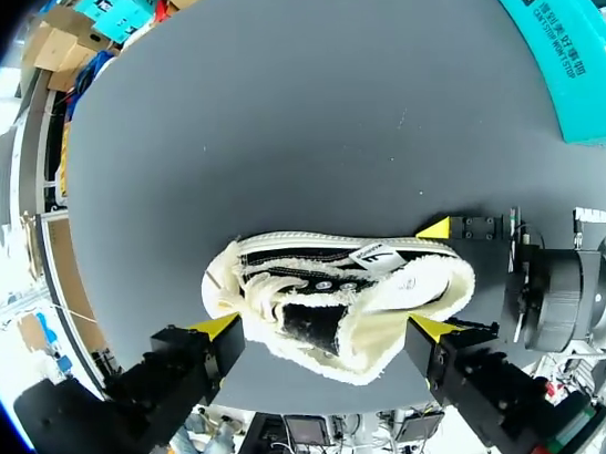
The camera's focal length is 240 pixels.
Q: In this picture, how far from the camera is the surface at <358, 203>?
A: 0.22 m
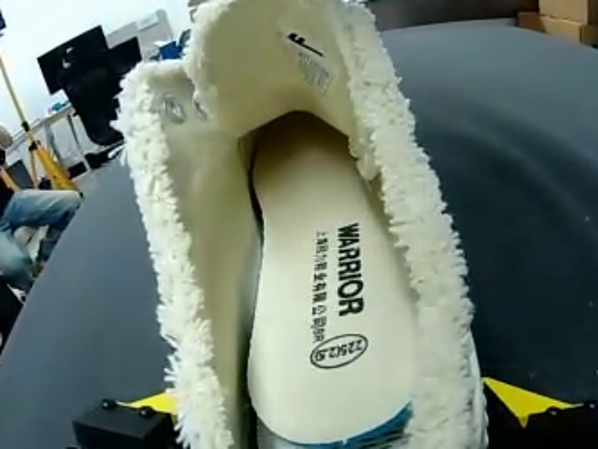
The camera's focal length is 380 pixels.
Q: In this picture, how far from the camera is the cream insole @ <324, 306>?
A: 0.10 m
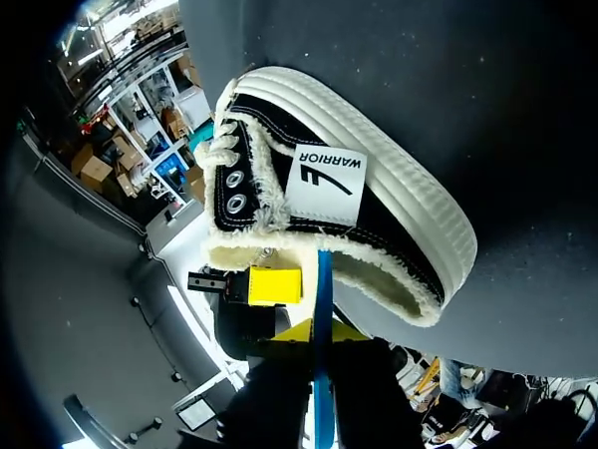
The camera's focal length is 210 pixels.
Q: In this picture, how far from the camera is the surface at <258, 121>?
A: 0.12 m
